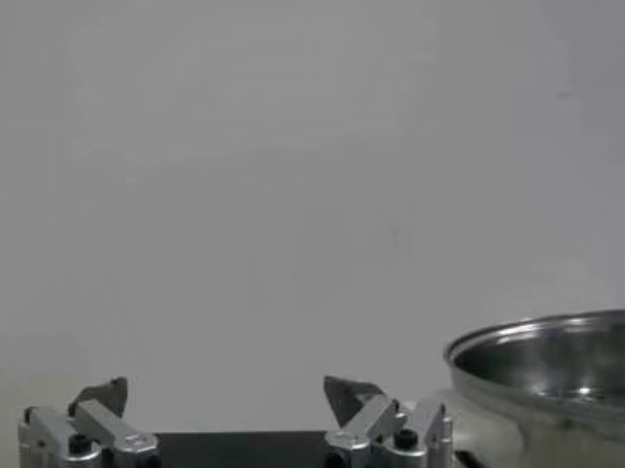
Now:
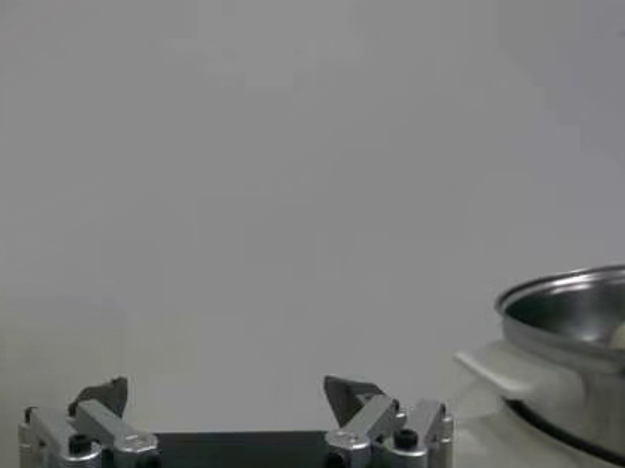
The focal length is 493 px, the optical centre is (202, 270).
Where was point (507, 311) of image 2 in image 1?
[455, 361]
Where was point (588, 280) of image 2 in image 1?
[533, 329]
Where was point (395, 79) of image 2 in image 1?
[350, 135]
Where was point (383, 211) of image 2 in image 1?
[341, 261]
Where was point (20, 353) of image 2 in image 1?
out of view
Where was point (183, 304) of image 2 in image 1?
[143, 351]
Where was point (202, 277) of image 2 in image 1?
[163, 324]
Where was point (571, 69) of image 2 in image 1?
[514, 130]
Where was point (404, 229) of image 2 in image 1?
[362, 279]
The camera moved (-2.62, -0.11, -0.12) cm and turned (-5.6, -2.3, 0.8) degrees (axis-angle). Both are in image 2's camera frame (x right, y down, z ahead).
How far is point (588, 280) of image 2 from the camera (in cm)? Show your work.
In image 1: (533, 329)
Lens distortion: small
With the camera's turn undone = (533, 329) rotated by (5.6, 2.3, -0.8) degrees = (561, 277)
Parallax in x = 561 − 588 = -27 px
Pixels from centre = 561 − 202 = 359 px
Depth = (focal length × move right − pixels from centre × move ahead) ÷ parallax = (493 × (-2.62) − 359 × (-0.12)) ÷ (-27) = (-1291.66 − (-43.08)) ÷ (-27) = -1248.58 ÷ (-27) = 46.2 cm
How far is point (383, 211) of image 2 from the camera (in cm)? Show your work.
In image 1: (341, 261)
Lens distortion: small
With the camera's turn undone = (341, 261) rotated by (5.6, 2.3, -0.8) degrees = (363, 210)
Parallax in x = 363 − 383 = -20 px
Pixels from centre = 363 − 202 = 161 px
Depth = (focal length × move right − pixels from centre × move ahead) ÷ parallax = (493 × (-2.62) − 161 × (-0.12)) ÷ (-20) = (-1291.66 − (-19.32)) ÷ (-20) = -1272.34 ÷ (-20) = 63.6 cm
